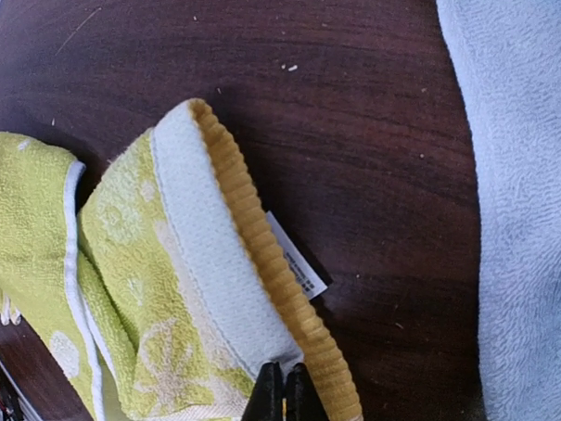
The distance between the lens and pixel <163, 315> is 4.0 in.
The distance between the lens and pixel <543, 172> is 2.4 in.
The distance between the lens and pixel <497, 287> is 2.8 in.
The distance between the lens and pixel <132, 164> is 4.0 in.
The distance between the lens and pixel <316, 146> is 3.7 in.
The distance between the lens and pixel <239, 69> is 4.1 in.
